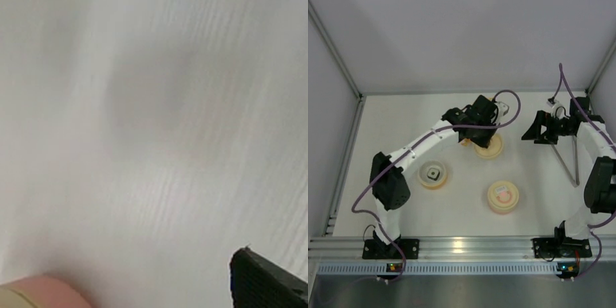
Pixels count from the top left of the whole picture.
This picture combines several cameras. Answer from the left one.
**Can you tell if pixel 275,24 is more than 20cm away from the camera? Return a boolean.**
true

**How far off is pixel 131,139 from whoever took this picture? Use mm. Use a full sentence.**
The z-distance from the camera to pixel 131,139 is 312mm.

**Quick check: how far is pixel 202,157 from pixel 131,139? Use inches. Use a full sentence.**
A string stretched from pixel 202,157 to pixel 131,139 would measure 2in.

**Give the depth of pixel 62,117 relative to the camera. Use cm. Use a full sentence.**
Pixel 62,117 sits 34cm from the camera.

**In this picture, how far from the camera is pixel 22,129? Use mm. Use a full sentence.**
From the lens, pixel 22,129 is about 370mm away.

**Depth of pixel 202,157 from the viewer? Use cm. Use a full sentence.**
Pixel 202,157 lies at roughly 28cm from the camera.

